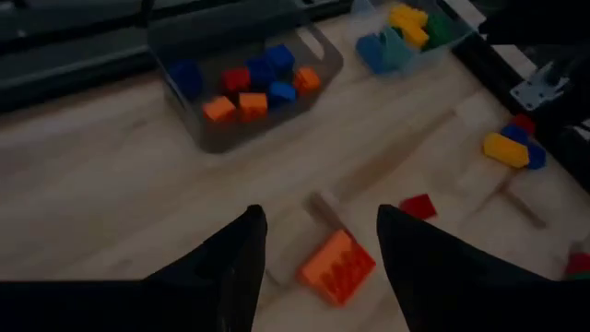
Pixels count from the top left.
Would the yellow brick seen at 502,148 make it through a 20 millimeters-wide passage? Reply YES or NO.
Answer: NO
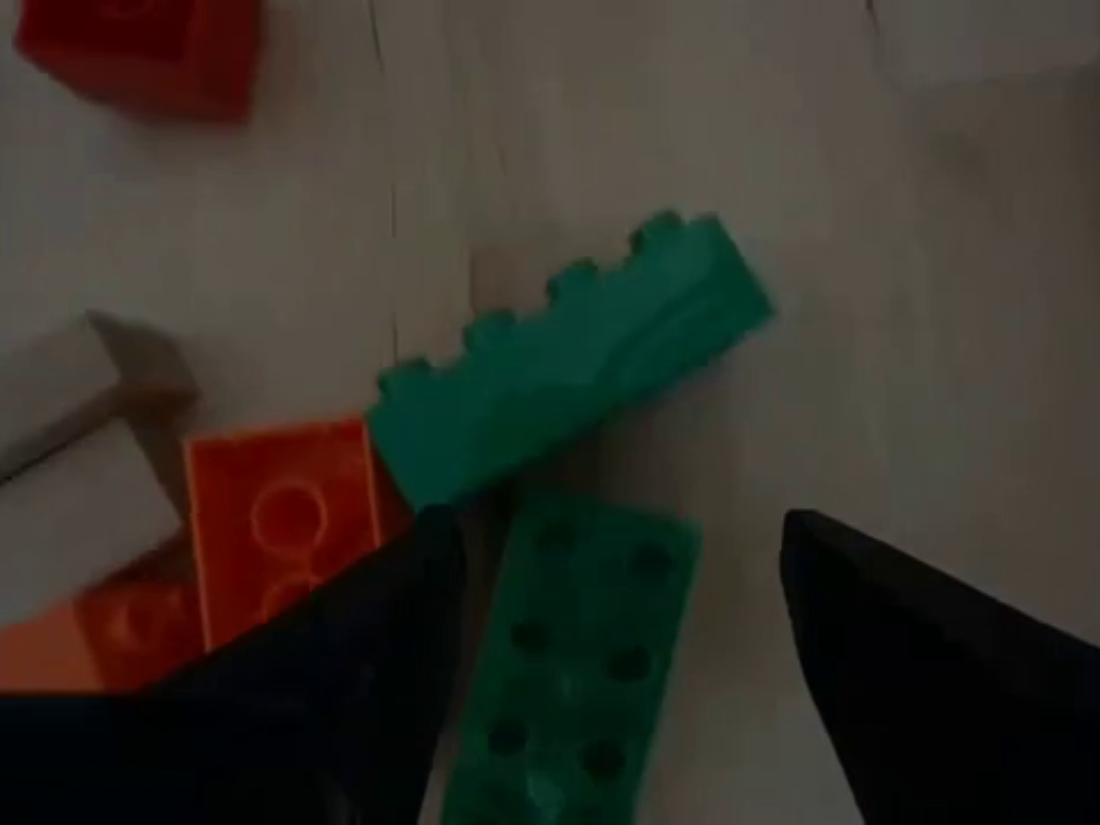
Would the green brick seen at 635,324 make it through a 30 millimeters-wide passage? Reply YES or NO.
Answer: YES
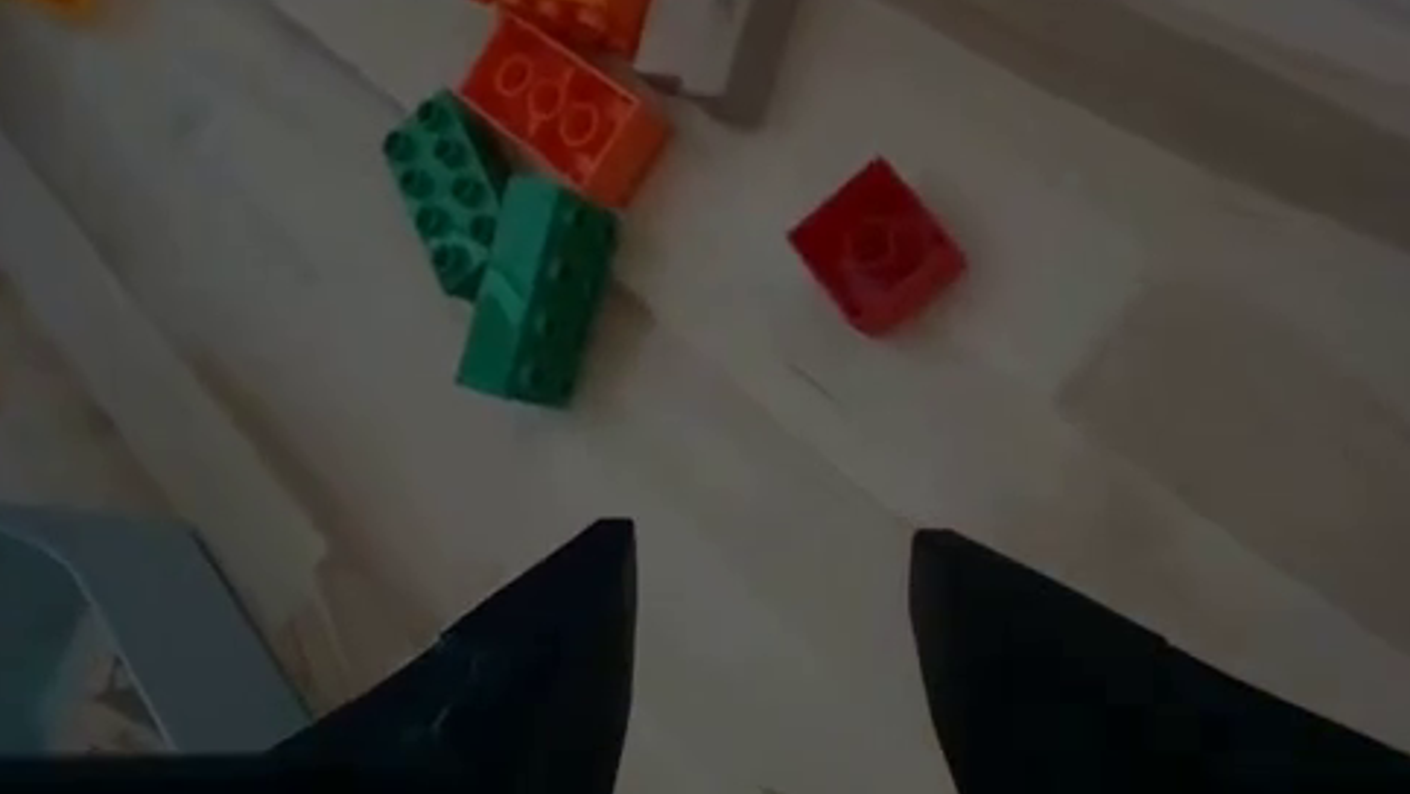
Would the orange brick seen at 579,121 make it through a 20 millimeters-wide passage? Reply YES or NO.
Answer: NO
